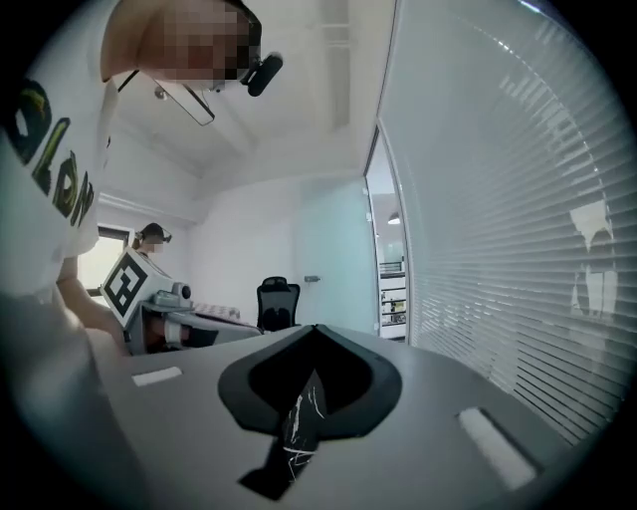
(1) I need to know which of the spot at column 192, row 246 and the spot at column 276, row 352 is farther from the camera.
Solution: The spot at column 192, row 246.
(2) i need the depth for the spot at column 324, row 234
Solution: About 1.96 meters.
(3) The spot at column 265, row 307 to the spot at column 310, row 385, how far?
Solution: About 1.30 meters.
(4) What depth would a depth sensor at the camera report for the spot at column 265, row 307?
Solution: About 1.64 meters.
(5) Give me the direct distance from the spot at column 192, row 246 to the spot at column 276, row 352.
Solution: About 3.19 meters.
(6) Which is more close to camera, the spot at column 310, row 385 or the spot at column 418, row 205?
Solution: The spot at column 310, row 385.
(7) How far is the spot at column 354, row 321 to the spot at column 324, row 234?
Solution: About 1.19 meters.
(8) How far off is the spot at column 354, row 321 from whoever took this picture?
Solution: About 1.80 meters.
